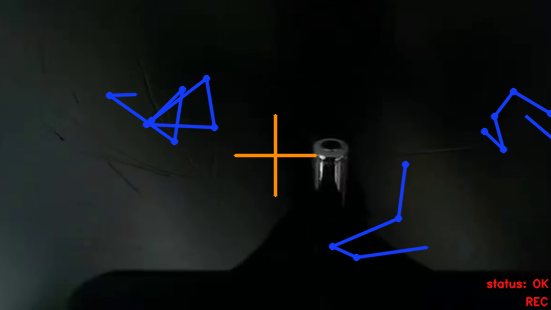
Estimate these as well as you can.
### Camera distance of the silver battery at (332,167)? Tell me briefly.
Looks like 8.0 centimeters.

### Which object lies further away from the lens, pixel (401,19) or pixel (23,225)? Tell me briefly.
The more distant is pixel (23,225).

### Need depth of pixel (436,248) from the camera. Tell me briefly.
Its depth is about 10.0 centimeters.

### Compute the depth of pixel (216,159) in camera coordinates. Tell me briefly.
9.0 centimeters.

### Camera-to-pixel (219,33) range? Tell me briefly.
Its depth is about 7.6 centimeters.

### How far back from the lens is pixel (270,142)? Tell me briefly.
8.5 centimeters from the camera.

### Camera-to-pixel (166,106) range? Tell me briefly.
Its depth is about 8.8 centimeters.

